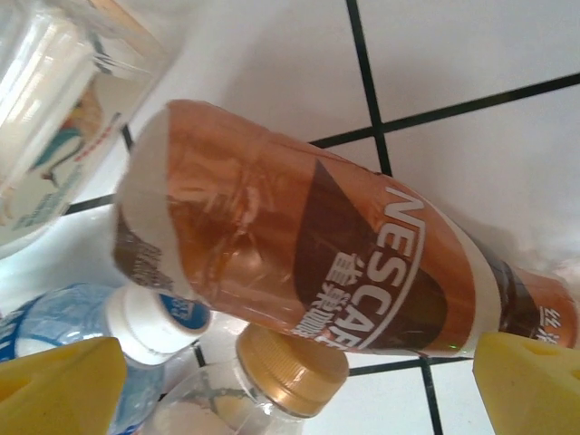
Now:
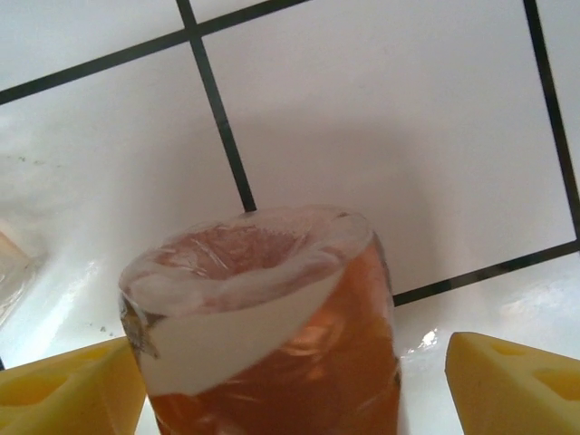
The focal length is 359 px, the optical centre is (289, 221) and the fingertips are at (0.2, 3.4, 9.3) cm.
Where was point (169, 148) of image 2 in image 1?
out of view
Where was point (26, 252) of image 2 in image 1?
[162, 45]
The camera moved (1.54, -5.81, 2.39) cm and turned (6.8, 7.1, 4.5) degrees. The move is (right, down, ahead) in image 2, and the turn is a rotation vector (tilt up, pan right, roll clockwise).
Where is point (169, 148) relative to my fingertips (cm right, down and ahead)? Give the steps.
In image 1: out of view, so can't triangulate
Depth ≈ 11.3 cm
Right of the camera = (x - centre x) * depth / focal length = (169 - 289) * 11.3 / 359 = -3.8 cm
Down from the camera = (y - centre y) * depth / focal length = (148 - 221) * 11.3 / 359 = -2.3 cm
From the fingertips = (right, down, depth) - fingertips = (-3.8, -2.3, 11.3) - (0.2, 3.4, 9.3) = (-4.0, -5.7, 2.0) cm
Between the fingers? no
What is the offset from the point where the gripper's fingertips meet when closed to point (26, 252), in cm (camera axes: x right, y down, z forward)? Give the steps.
In image 1: (162, 45)
Lens distortion: small
Corrected for the turn = (162, 45) rotated by (-6.8, -7.1, -4.5) degrees = (105, 99)
Shift in y = 99 - 252 = -153 px
Pixels from centre = 99 - 221 = -122 px
Depth = (focal length * move down - pixels from centre * move ahead) / shift = (359 * (-5.81) - (-122) * 2.39) / (-153) = (-2085.79 - (-291.58)) / (-153) = -1794.21 / (-153) = 11.7 cm
Right of the camera ≈ -8.7 cm
Down from the camera ≈ 1.0 cm
From the fingertips = (right, down, depth) - fingertips = (-8.7, 1.0, 11.7) - (0.2, 3.4, 9.3) = (-8.9, -2.4, 2.4) cm
Between the fingers? no
